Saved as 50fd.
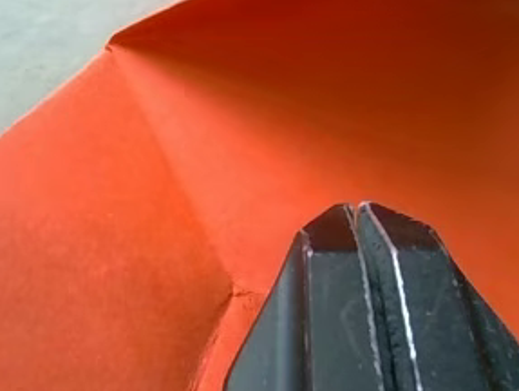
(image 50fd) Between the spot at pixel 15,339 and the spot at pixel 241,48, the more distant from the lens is the spot at pixel 241,48.
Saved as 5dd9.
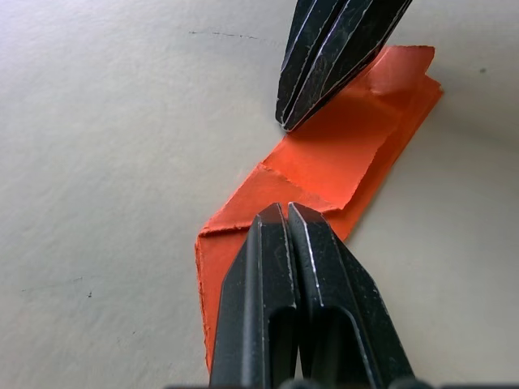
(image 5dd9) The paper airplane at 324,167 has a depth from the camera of 4.5 inches.
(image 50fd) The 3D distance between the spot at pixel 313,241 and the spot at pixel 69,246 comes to 1.4 inches.
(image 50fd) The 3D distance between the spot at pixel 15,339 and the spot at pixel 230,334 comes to 1.0 inches.
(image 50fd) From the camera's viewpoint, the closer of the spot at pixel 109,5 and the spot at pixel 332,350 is the spot at pixel 332,350.
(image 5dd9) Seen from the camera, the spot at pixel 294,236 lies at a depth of 3.0 inches.
